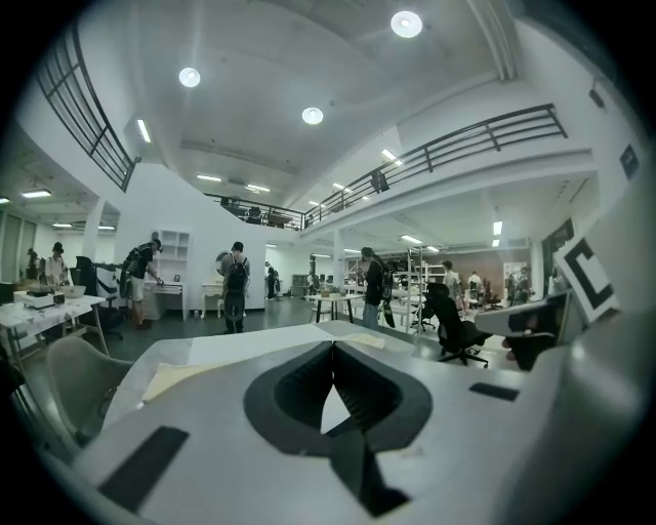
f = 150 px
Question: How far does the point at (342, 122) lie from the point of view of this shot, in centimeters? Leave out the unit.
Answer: 362.5

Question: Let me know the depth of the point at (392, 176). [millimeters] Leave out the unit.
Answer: 3197

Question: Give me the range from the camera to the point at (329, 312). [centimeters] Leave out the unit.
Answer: 258.1

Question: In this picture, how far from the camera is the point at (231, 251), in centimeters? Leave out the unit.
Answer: 350.2

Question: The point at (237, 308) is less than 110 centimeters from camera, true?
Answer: No

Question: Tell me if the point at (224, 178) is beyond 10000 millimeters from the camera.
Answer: No

